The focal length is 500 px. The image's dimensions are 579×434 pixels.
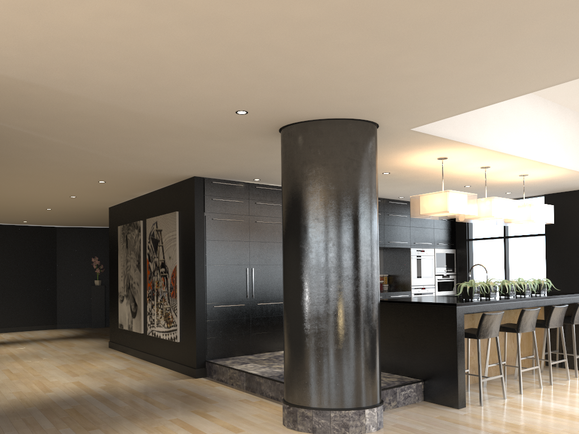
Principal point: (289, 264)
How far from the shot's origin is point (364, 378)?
4.34 metres

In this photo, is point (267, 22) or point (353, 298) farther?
point (353, 298)

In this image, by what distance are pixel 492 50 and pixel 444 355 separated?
3.12 metres

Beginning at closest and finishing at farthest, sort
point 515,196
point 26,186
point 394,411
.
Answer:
point 394,411 → point 26,186 → point 515,196

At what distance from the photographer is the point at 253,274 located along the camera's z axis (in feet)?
23.8

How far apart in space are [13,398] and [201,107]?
4.13m

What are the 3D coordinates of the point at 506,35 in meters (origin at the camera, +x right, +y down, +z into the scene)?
(1.24, -1.31, 2.85)

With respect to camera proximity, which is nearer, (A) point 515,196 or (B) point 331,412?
(B) point 331,412

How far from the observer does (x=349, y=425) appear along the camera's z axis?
4.29m

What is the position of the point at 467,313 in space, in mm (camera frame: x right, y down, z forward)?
(1846, 503, 5165)

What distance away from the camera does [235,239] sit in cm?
711

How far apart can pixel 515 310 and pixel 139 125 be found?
5.35 metres

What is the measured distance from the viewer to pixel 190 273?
270 inches

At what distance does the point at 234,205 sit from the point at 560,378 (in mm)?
4895

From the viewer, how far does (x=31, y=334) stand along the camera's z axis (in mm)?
12049

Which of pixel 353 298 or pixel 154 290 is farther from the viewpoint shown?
pixel 154 290

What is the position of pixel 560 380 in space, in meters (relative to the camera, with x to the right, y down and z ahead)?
(3.43, 1.46, 6.32)

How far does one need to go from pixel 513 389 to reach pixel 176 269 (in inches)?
183

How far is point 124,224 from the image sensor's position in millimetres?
9035

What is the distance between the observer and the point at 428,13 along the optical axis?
260cm

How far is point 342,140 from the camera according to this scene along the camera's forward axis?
434 cm

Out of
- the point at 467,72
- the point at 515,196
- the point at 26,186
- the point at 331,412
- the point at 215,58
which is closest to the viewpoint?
the point at 215,58

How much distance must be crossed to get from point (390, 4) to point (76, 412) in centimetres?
468
